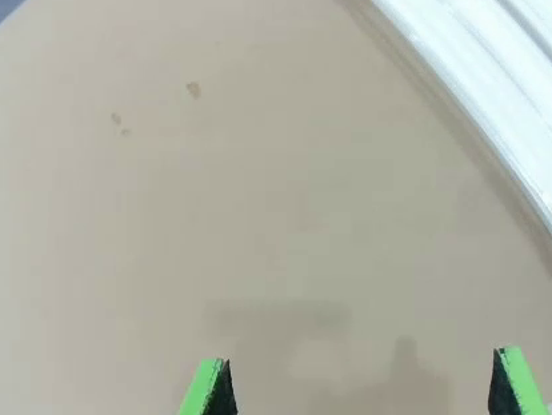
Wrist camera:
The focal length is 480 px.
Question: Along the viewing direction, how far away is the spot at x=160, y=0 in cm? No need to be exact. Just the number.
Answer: 33

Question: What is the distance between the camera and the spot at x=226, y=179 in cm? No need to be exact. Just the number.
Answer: 29

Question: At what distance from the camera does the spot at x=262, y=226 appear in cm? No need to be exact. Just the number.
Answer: 29

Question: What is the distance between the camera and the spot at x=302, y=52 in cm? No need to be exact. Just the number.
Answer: 30

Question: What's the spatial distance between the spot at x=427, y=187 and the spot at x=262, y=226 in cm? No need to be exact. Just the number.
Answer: 10

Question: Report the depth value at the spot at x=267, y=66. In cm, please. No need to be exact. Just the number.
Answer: 30

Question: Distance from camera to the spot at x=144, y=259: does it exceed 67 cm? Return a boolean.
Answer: false

